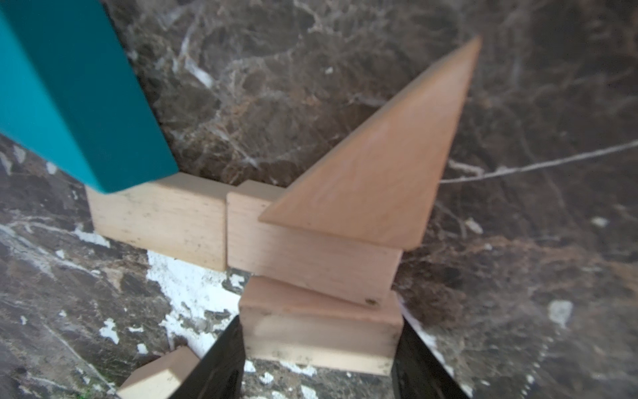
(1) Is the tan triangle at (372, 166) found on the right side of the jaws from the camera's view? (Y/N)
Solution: Y
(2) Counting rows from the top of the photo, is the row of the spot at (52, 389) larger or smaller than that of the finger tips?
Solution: larger
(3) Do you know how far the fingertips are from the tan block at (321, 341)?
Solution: 1.2 cm
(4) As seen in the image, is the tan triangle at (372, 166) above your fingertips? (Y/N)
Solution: Y
